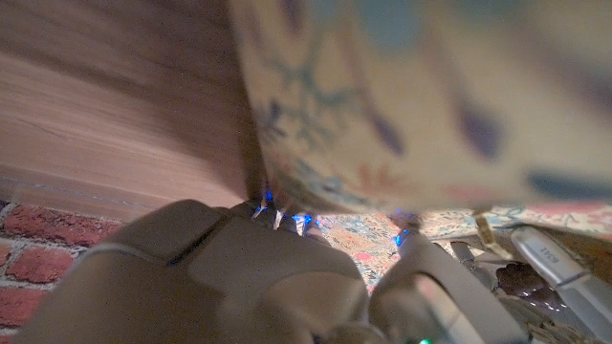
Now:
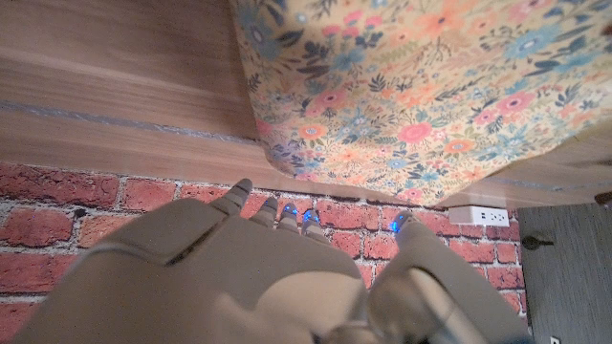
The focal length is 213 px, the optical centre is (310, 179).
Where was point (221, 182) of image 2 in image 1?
hidden
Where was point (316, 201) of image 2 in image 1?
hidden
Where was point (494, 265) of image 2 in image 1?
out of view
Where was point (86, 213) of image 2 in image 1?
hidden
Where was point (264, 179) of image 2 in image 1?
hidden
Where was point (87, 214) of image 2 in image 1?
hidden
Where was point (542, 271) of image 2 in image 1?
out of view
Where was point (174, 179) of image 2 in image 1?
hidden
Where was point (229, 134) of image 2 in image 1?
hidden
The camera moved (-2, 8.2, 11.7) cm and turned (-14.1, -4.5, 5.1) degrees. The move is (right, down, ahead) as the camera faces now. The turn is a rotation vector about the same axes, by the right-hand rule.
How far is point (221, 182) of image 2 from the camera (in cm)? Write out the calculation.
Same point in image 1: hidden, so can't triangulate
Depth ≈ 45.4 cm
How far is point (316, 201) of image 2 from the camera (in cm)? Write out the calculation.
Same point in image 1: hidden, so can't triangulate
Depth ≈ 52.7 cm
